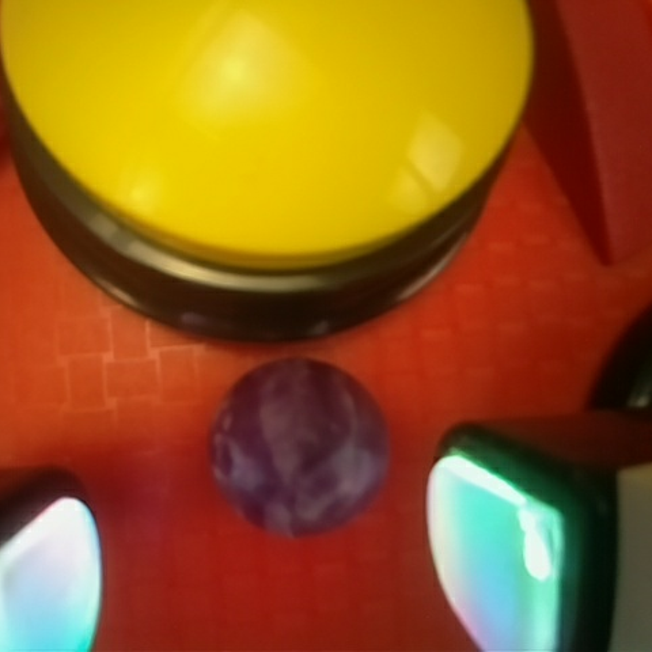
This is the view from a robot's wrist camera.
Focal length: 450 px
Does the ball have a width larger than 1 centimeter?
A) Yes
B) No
A)

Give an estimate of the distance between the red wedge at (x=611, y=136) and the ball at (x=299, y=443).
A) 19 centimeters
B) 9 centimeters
B)

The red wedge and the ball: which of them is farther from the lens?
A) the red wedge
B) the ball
A)

